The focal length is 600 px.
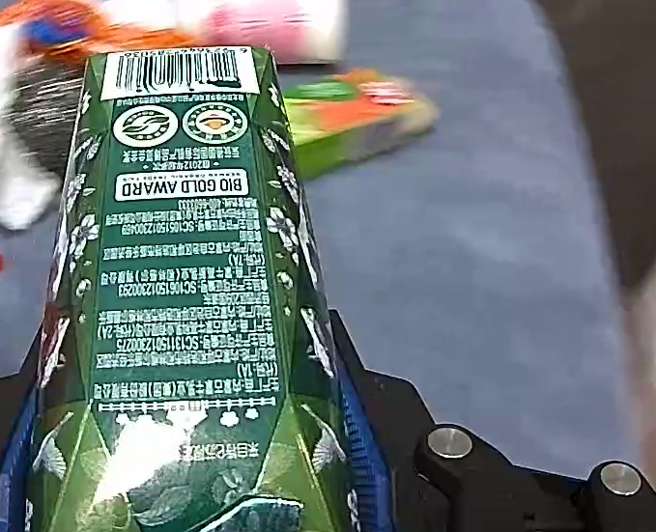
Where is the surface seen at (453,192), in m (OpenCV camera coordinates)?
(0.063, -0.034, 0.291)

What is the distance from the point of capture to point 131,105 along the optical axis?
109 millimetres

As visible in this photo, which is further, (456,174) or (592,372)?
(456,174)

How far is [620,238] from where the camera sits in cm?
102.4

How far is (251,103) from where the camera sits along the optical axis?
11.9cm

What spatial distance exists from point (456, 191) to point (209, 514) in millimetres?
241

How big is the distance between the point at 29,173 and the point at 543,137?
10.84 inches

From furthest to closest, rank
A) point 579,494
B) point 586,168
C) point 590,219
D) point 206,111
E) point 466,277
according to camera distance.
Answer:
point 586,168
point 590,219
point 466,277
point 206,111
point 579,494

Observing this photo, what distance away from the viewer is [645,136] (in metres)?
0.850

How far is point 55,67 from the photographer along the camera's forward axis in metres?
0.241

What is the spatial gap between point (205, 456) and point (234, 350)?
17 mm

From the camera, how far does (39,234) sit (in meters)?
0.245

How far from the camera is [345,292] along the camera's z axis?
0.809ft

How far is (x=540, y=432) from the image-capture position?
0.710 feet

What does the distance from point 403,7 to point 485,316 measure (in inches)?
10.42

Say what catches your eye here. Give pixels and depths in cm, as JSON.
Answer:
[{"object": "green drink carton", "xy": [190, 306], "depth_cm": 8.9}]

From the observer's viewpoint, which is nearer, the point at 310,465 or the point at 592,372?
the point at 310,465

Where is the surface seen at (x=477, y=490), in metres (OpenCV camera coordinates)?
(0.021, 0.030, 0.075)
